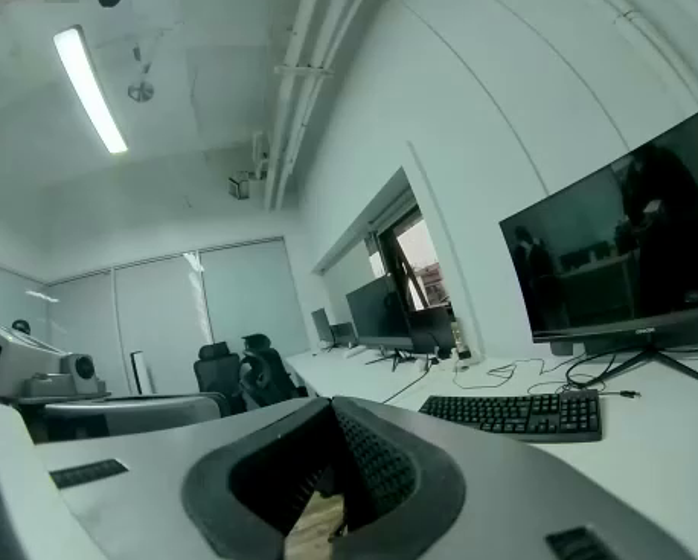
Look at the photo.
Could you tell me how far apart pixel (413, 139) and the keyboard located at (520, 417) really are? (Unit: m)
Not visible? Then just say 'skip'.
approximately 1.26 m
